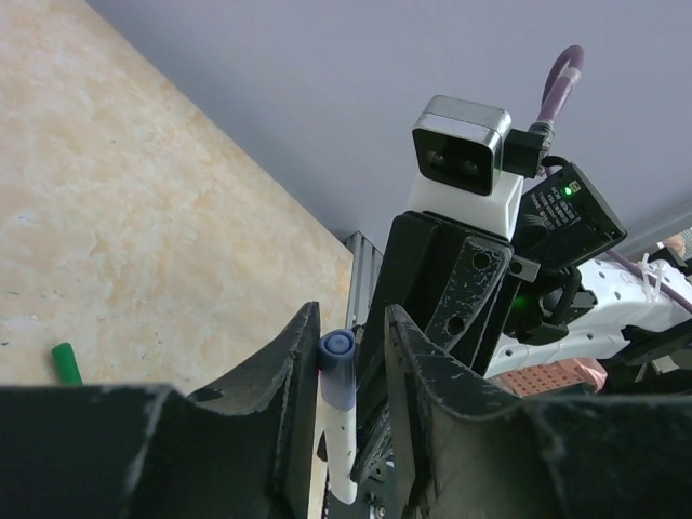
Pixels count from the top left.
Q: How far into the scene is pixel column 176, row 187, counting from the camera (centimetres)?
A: 47.1 centimetres
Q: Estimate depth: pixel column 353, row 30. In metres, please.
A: 0.557 metres
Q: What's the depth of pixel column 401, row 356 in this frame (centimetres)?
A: 9.9 centimetres
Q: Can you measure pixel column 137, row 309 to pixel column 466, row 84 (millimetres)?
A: 507 millimetres
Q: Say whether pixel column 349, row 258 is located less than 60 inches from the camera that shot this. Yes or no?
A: yes
